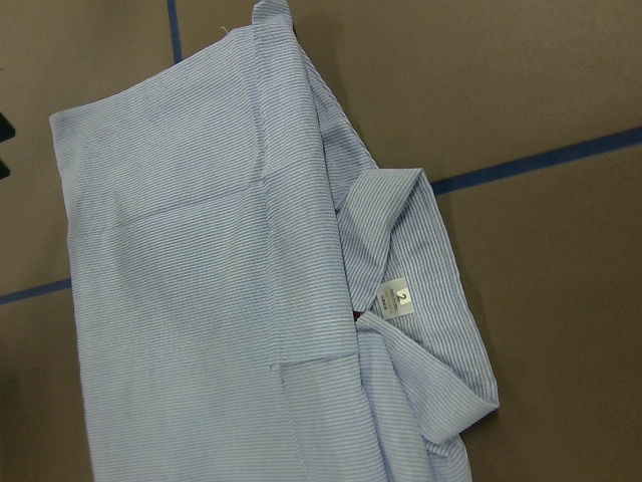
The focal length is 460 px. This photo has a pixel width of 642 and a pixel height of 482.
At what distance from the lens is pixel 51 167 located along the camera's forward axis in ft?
1.662

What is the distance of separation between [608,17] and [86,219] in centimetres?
47.1

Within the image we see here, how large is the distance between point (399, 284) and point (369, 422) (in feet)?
0.310

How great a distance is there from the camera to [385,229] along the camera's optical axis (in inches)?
13.03

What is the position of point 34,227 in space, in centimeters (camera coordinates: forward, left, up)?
(51.0, 31.7, 1.3)

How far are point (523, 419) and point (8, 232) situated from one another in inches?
21.83

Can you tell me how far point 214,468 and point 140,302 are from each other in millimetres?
161

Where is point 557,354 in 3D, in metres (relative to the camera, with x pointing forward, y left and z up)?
(0.284, -0.144, -0.071)

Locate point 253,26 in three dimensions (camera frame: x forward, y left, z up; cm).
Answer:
(38.5, 5.7, 17.7)

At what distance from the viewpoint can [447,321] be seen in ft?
1.008

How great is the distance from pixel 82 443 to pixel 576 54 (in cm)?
52.8

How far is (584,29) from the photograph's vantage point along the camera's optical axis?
11.52 inches

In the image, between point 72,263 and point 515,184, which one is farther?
point 72,263

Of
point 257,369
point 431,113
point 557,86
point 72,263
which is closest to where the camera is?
point 557,86

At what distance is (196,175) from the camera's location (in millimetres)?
416

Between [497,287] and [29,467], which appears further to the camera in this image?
[29,467]

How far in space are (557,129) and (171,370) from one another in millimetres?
357

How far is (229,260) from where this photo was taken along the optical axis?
1.286 feet

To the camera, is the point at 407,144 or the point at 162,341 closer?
the point at 407,144

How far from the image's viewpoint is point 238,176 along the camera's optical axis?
0.396 meters

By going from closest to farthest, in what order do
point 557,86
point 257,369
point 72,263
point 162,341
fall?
point 557,86 < point 257,369 < point 162,341 < point 72,263

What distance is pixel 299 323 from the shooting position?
13.79 inches

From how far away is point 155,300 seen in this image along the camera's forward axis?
0.425 m
